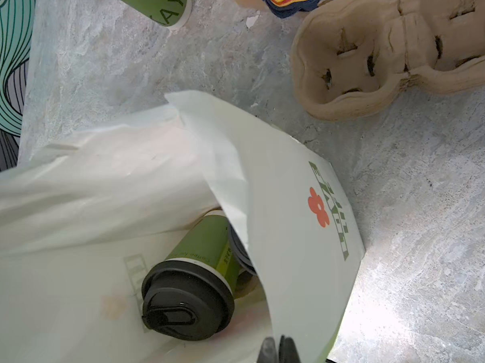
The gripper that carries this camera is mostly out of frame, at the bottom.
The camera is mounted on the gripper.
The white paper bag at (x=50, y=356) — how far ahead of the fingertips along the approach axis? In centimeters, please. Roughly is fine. 6 cm
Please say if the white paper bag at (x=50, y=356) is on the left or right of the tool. Left
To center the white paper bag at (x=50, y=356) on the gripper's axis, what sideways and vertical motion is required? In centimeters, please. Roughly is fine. 16 cm left and 9 cm down
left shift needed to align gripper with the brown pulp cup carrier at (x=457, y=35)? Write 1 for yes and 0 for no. 0
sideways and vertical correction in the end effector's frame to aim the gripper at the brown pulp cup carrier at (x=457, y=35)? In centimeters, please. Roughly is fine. 18 cm right and 10 cm up
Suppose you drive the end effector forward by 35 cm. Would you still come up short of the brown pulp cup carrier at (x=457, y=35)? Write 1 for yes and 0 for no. 0
